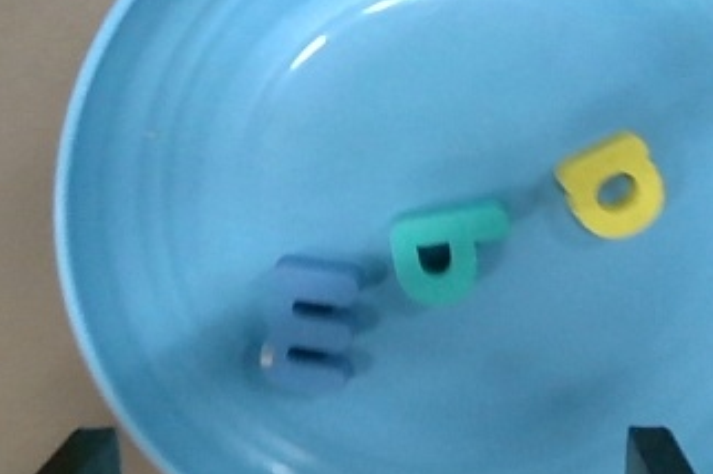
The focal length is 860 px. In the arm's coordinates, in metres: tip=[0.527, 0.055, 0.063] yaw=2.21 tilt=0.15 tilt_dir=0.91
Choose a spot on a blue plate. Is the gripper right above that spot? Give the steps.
Blue plate: pixel (202, 91)
Spot straight below the gripper: (381, 292)
Gap right in the image ~ -0.043 m
Gap up in the image ~ 0.057 m
Image right, in the arm's axes = (cos(yaw), sin(yaw)) = (cos(2.21), sin(2.21)) = (-0.597, 0.803)
Image up, in the arm's axes = (-sin(yaw), cos(yaw)) = (-0.803, -0.597)
Move = gap right * image right + gap up * image up = -0.043 * (-0.597, 0.803) + 0.057 * (-0.803, -0.597) = (-0.020, -0.069) m
Goal = tip + move = (0.527, 0.055) + (-0.020, -0.069) = (0.507, -0.014) m
Length of the move = sqrt((-0.020)**2 + (-0.069)**2) = 0.072 m
Lined up (within 0.02 m)? 0.072 >= 0.02, so no
